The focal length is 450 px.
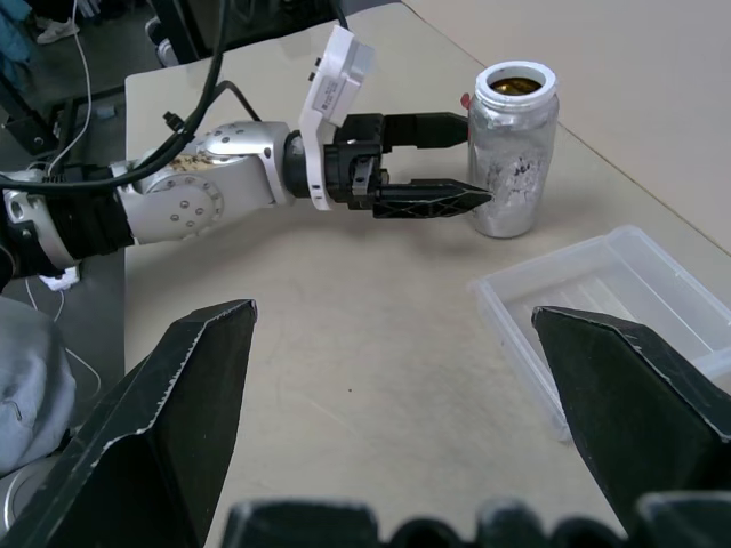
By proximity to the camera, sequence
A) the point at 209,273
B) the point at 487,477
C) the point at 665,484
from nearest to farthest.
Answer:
the point at 665,484
the point at 487,477
the point at 209,273

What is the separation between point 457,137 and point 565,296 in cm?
14.1

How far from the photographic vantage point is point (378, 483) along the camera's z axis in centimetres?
24.0

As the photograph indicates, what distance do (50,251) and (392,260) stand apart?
23.1cm

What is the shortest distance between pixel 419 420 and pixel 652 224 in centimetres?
23.5

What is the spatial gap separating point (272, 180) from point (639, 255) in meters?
0.25

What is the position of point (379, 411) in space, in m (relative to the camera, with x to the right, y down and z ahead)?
(0.012, 0.080, 0.267)

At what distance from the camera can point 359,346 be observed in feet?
0.98

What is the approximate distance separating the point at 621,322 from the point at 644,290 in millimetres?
252

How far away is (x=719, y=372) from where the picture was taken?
235 millimetres

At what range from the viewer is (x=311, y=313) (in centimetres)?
31.9

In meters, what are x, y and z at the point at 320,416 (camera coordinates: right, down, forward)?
(-0.024, 0.083, 0.269)

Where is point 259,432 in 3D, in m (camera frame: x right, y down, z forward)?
(-0.060, 0.092, 0.267)

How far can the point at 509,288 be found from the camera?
301 millimetres

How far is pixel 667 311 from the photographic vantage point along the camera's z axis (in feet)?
0.91

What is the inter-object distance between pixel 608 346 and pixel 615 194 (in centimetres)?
33.9

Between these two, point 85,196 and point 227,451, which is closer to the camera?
point 227,451

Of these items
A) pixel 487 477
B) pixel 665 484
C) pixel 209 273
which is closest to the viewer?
pixel 665 484

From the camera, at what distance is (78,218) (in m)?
0.29

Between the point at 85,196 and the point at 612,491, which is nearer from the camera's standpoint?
the point at 612,491

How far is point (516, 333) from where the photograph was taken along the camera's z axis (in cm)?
26.1

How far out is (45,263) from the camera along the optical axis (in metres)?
0.29

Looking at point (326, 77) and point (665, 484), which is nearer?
point (665, 484)
